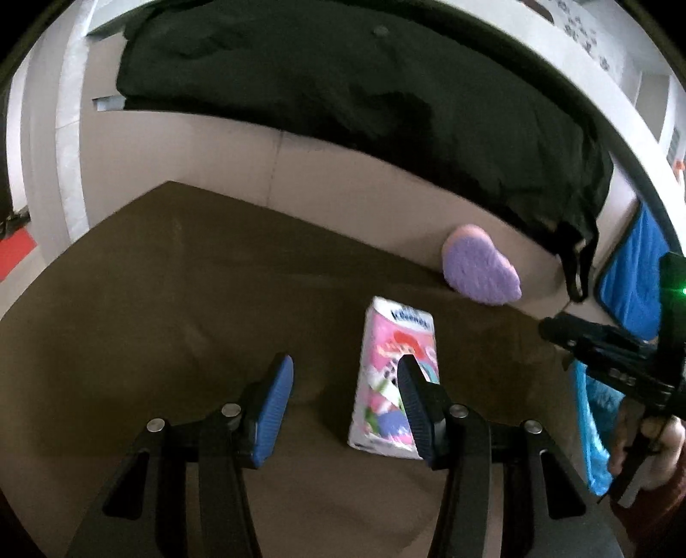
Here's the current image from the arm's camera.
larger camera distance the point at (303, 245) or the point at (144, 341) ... the point at (303, 245)
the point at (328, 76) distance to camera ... 7 in
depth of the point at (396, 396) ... 5 in
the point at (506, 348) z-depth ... 10 in
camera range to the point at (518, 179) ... 8 in
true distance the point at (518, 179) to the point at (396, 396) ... 10 in
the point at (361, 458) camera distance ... 5 in
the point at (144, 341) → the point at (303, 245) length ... 7 in
